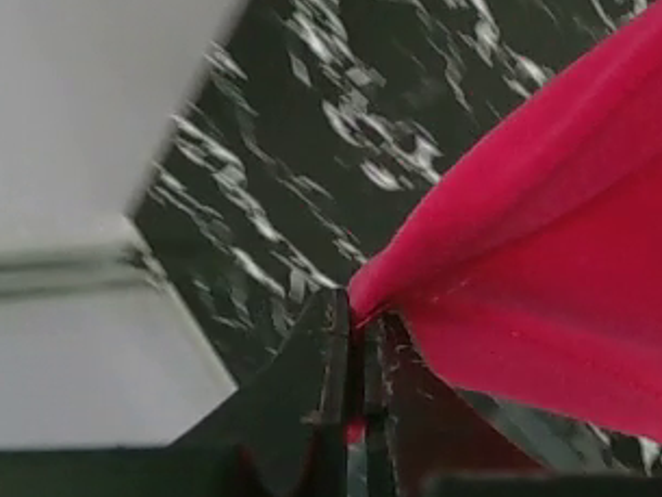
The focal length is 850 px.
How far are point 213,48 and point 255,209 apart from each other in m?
0.134

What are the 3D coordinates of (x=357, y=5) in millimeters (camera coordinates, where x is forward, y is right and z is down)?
(565, 18, -165)

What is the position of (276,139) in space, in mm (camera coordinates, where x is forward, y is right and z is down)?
(623, -39, -80)

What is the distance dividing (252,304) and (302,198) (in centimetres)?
9.7

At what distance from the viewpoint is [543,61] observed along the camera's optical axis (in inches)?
18.57

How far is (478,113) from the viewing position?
19.81 inches

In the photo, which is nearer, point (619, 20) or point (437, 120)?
point (619, 20)

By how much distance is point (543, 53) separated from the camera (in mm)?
471

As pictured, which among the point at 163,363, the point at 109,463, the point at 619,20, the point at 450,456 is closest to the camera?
the point at 109,463

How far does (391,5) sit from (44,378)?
37.7 cm

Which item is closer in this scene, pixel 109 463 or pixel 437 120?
pixel 109 463

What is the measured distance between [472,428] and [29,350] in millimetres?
629

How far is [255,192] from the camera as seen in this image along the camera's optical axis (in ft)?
2.105

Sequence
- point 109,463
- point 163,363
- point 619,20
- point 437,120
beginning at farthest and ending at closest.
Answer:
point 163,363
point 437,120
point 619,20
point 109,463

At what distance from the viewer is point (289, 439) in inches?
3.35

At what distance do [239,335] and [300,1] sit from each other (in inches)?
10.05

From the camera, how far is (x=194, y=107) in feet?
2.251

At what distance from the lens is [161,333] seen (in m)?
0.748

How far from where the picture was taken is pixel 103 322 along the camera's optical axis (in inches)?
28.58

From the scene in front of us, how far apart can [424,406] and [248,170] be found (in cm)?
56.2

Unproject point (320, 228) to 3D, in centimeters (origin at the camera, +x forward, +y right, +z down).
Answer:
(59.7, -0.7, -1.4)

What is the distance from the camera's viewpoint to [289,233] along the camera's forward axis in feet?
2.027
